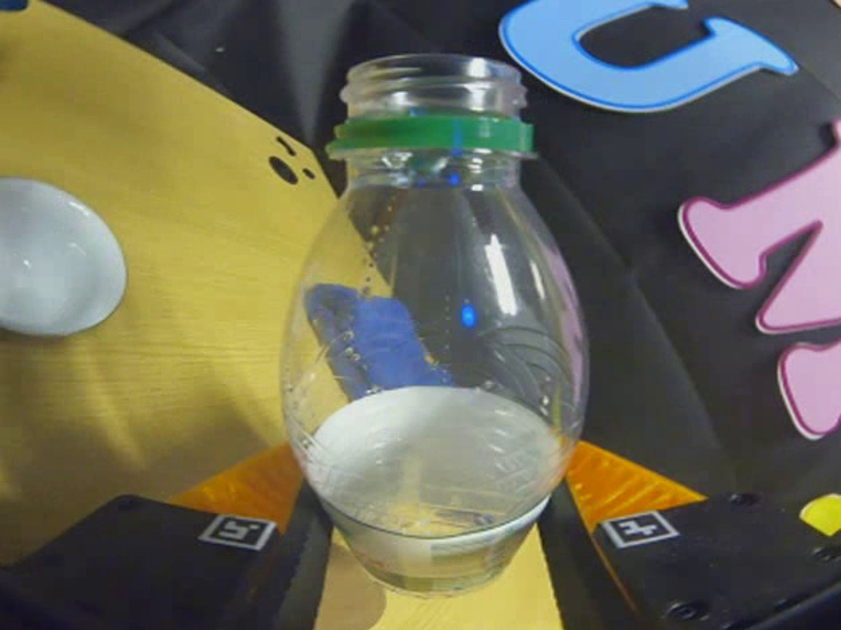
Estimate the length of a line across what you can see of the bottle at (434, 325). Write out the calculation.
Real size: about 6.1 cm
Endpoints: (286, 325), (582, 325)
Size in pixels = 582 - 286 = 296 px
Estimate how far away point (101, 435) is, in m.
0.129
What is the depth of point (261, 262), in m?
0.321
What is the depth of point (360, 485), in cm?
8.3
